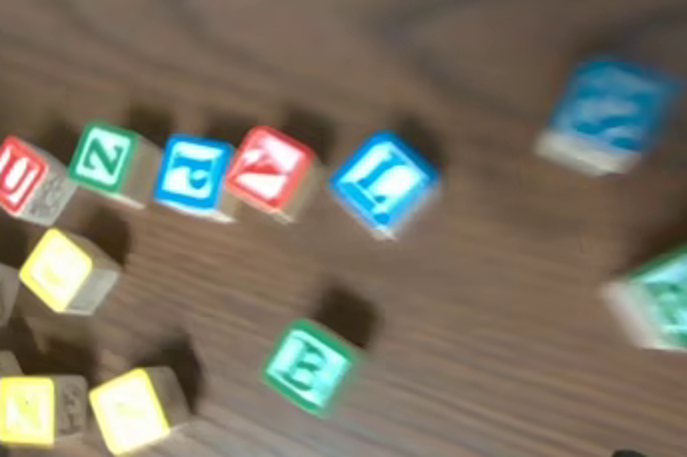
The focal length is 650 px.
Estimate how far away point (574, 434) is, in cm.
26.0
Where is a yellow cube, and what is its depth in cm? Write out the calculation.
Location: (140, 402)
Edges: (101, 427), (181, 387)
Apparent span = √((181 − 101)² + (427 − 387)²) = 89 px
Actual span ≈ 4.0 cm
Depth = focal length × actual span / apparent span = 650 × 4.0 / 89 = 29.2 cm
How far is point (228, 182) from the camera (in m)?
0.283
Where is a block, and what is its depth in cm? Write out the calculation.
Location: (620, 96)
Edges: (580, 171), (633, 66)
Apparent span = √((633 − 580)² + (171 − 66)²) = 118 px
Actual span ≈ 4.3 cm
Depth = focal length × actual span / apparent span = 650 × 4.3 / 118 = 23.7 cm
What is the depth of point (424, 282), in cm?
28.3
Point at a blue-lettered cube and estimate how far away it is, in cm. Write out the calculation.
Location: (384, 184)
Edges: (353, 216), (416, 153)
Apparent span = √((416 − 353)² + (216 − 153)²) = 89 px
Actual span ≈ 3.5 cm
Depth = focal length × actual span / apparent span = 650 × 3.5 / 89 = 25.6 cm
